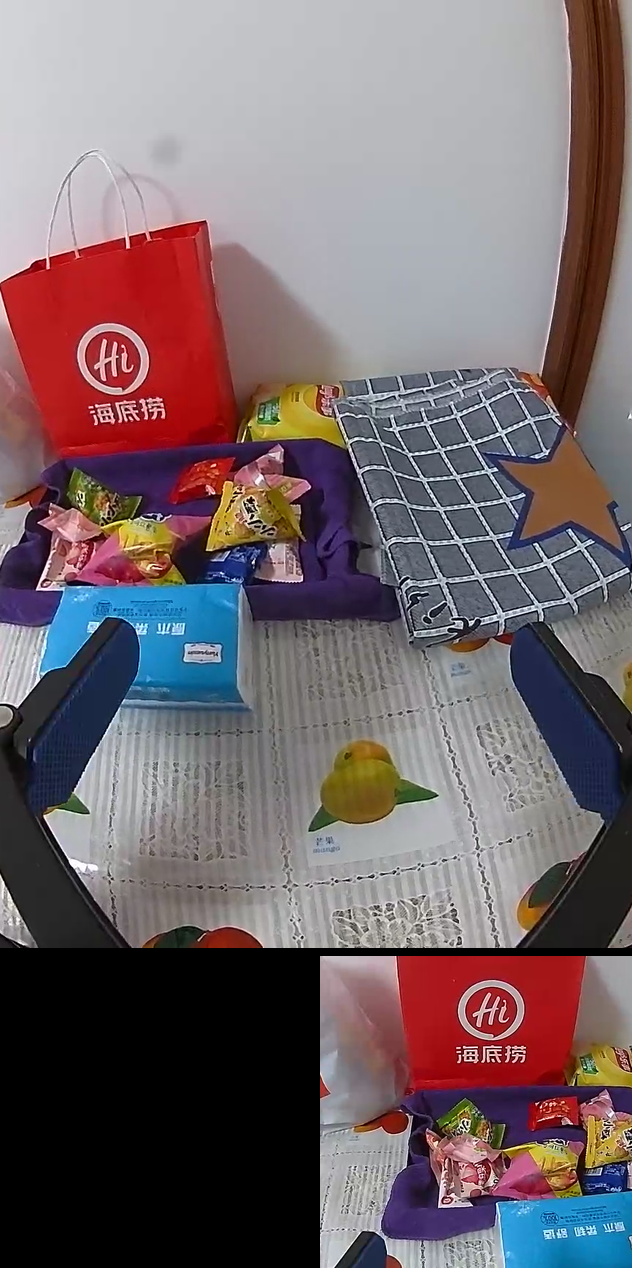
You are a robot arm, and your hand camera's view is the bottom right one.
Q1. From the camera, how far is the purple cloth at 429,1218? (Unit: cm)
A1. 33

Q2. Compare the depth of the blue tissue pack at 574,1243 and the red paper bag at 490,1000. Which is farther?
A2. red paper bag

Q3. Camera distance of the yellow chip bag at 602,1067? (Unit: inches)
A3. 21

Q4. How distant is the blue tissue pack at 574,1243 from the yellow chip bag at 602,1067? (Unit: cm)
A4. 33

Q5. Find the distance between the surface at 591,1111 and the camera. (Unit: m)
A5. 0.44

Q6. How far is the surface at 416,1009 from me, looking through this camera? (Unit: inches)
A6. 17

